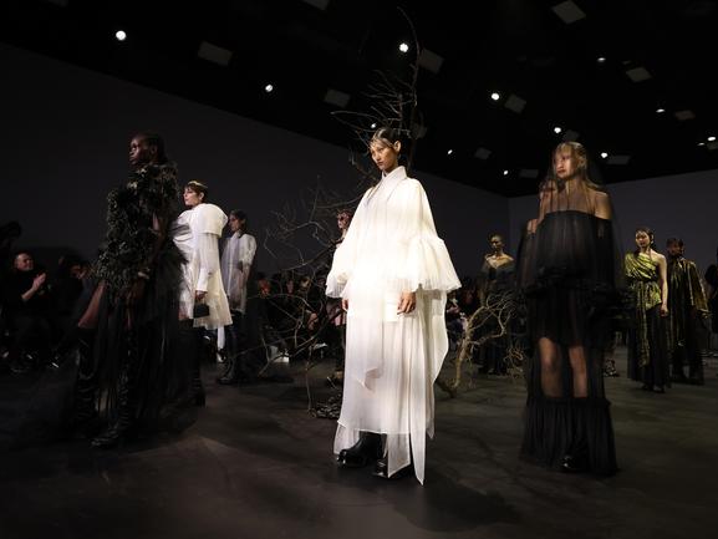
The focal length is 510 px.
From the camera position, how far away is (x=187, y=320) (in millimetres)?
3126

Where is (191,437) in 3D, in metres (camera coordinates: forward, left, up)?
(2.85, 0.93, -0.93)

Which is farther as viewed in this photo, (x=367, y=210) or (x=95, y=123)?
(x=95, y=123)

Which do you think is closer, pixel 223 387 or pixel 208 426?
pixel 208 426

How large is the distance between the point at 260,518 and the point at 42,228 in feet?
20.0

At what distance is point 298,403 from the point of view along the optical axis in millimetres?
4020

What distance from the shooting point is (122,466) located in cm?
230

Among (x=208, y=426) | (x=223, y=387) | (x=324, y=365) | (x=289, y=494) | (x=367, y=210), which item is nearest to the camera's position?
(x=289, y=494)

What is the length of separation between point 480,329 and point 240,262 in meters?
3.15

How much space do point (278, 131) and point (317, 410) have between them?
6.33 meters

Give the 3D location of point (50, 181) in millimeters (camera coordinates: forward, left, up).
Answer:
(6514, 3911, 1120)

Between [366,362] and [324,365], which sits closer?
[366,362]

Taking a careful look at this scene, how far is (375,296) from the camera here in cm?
227

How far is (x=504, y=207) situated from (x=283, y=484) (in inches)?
507

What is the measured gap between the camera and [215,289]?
3.93m

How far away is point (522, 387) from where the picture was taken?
5.05 m

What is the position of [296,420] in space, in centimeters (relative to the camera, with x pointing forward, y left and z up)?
(342, 42, -100)

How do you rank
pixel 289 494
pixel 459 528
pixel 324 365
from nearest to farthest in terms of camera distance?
pixel 459 528
pixel 289 494
pixel 324 365

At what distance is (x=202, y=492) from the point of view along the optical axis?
1991mm

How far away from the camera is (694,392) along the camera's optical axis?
4906mm

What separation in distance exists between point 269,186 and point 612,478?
24.3 ft

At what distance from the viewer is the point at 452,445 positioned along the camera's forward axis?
282 cm

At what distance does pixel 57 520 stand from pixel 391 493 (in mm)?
1168
